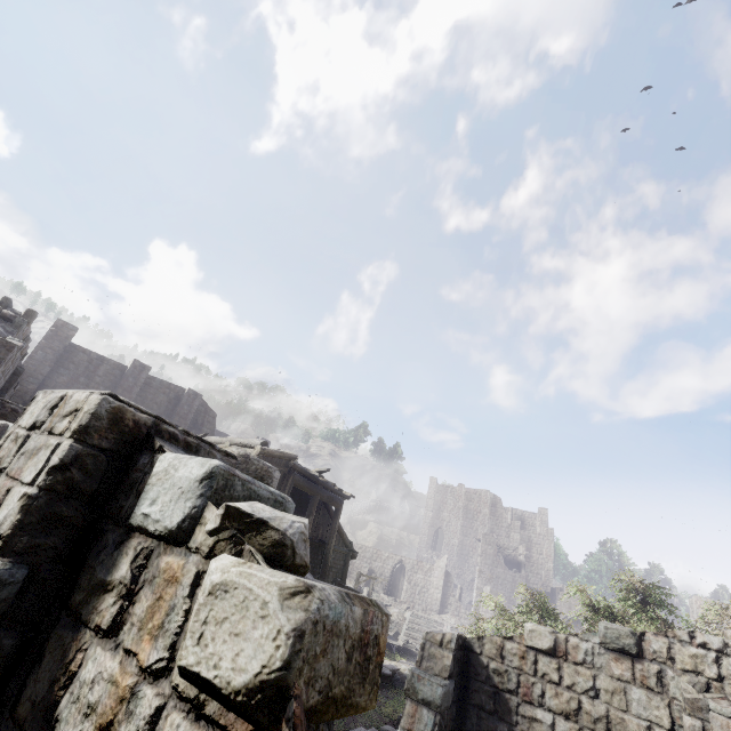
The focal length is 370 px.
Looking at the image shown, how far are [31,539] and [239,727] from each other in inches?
67.6

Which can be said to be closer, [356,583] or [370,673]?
[370,673]

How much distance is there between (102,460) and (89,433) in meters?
0.20

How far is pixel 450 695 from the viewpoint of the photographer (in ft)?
25.0

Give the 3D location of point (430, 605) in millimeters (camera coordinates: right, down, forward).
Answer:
(7140, 26600, 40438)

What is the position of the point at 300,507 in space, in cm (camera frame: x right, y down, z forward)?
(-368, 812, 2086)

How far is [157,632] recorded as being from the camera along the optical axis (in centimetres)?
170

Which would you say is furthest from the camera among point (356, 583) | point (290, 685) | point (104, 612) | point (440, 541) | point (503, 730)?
point (440, 541)

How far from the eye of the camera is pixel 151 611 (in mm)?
1780

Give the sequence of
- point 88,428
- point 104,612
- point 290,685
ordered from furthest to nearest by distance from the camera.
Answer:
point 88,428 > point 104,612 > point 290,685

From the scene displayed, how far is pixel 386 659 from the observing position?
27.6 metres

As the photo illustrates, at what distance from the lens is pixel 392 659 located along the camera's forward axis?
2822 cm

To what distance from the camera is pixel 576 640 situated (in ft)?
25.7

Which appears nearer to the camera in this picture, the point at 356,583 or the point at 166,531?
the point at 166,531

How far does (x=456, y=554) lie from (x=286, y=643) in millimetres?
67575

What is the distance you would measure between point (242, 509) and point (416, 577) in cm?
4743

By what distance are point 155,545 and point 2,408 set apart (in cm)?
507

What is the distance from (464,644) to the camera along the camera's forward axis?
861 centimetres

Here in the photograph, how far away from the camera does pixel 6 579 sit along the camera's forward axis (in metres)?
1.99

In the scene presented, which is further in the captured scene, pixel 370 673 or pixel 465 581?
pixel 465 581

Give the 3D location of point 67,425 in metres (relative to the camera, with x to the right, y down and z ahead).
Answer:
(-2.00, 0.40, 2.46)

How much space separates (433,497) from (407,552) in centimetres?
2254

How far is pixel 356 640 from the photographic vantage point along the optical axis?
5.34 feet
